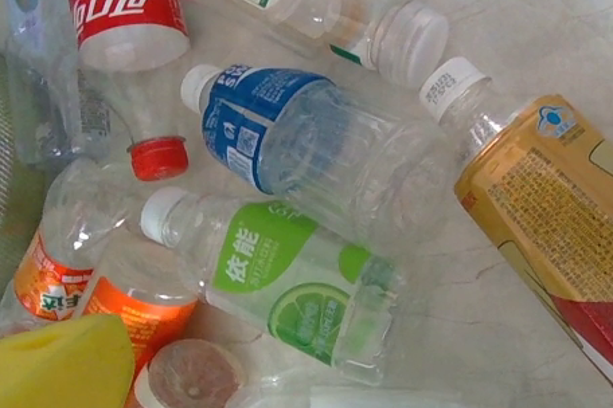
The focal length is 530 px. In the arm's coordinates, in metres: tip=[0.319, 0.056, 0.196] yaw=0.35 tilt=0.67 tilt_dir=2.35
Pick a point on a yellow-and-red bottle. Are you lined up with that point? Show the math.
Yellow-and-red bottle: at (565, 220)
Going straight down, the gripper lands at: (505, 255)
Gap right in the image ≈ 0.029 m
Gap up in the image ≈ 0.018 m
Image right, in the arm's axes = (cos(yaw), sin(yaw)) = (cos(0.35), sin(0.35)) = (0.939, 0.343)
Image up, in the arm's axes = (-sin(yaw), cos(yaw)) = (-0.343, 0.939)
Move = gap right · image right + gap up · image up = 0.029 · (0.939, 0.343) + 0.018 · (-0.343, 0.939) = (0.021, 0.027) m
New position = tip + move = (0.319, 0.056) + (0.021, 0.027) = (0.340, 0.083) m
Distance to move = √(0.021² + 0.027²) = 0.034 m
Lined up (within 0.02 m)? 0.034 ≥ 0.02, so no
